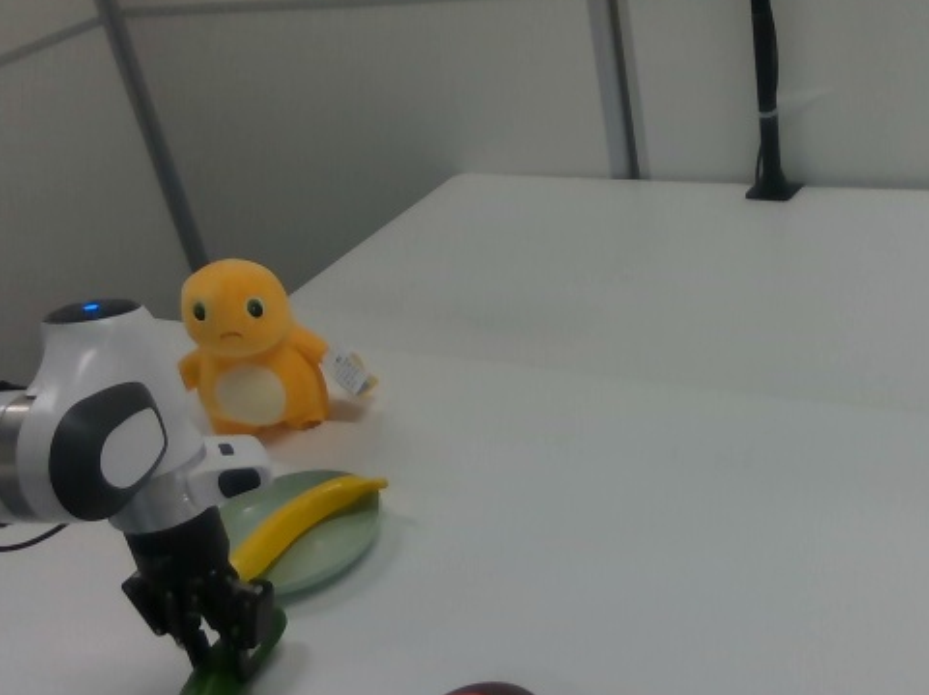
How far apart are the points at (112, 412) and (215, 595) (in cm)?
22.3
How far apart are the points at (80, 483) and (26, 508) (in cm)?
4.7
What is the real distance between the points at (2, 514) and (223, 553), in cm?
19.3
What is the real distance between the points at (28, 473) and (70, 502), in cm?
3.3
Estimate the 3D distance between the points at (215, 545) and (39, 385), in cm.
20.8
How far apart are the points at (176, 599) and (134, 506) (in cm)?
11.7
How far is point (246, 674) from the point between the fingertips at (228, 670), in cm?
2.9
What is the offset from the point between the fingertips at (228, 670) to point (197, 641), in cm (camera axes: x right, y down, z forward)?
-2.5, -2.7, -0.8
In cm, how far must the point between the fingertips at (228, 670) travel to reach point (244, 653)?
4.5
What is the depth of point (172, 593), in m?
0.990
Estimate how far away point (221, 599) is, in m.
0.987
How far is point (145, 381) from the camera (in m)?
0.875
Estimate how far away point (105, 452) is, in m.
0.810
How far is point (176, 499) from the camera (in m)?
0.923
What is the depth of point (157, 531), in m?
0.954
